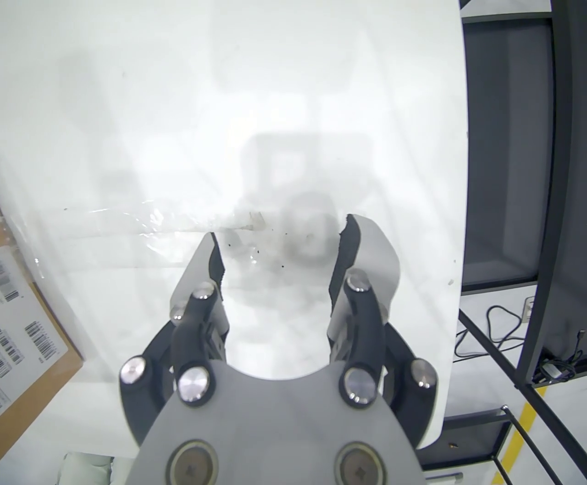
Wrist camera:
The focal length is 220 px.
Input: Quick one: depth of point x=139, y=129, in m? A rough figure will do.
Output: Roughly 0.12 m.
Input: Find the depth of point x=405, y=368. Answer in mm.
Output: Its depth is about 64 mm.
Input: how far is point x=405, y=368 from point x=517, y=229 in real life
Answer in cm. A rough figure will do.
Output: 90 cm or so.
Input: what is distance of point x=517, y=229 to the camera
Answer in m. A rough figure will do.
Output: 0.63 m.
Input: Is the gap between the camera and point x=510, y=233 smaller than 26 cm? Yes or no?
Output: no
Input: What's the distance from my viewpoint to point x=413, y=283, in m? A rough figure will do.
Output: 0.14 m.
